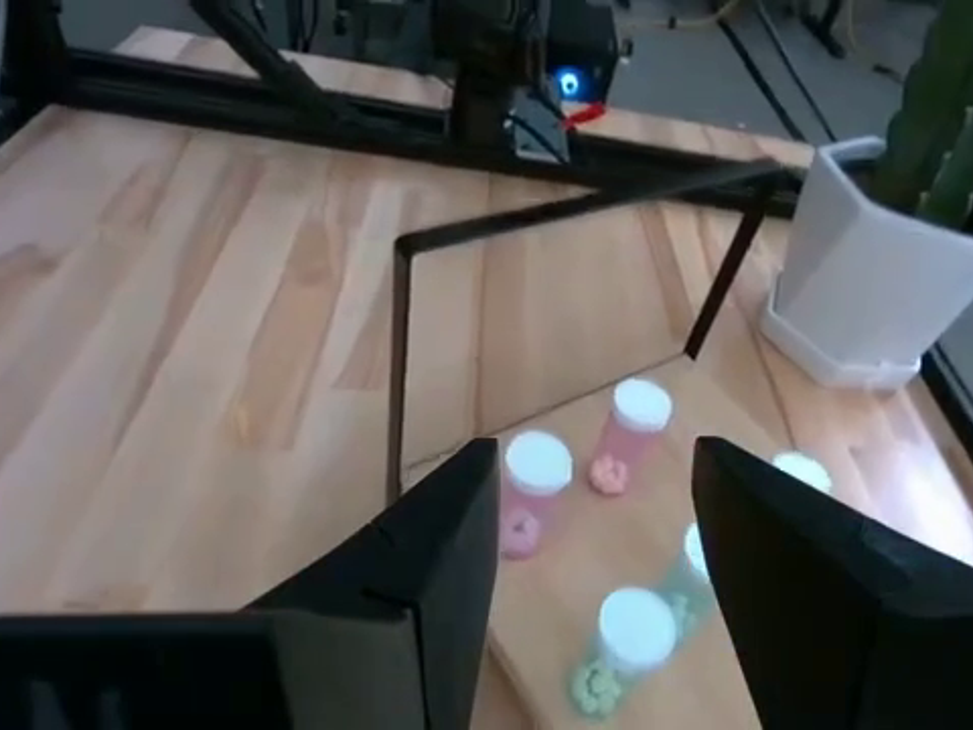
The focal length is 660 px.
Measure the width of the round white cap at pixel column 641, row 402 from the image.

The round white cap at pixel column 641, row 402 is approximately 2.5 centimetres in width.

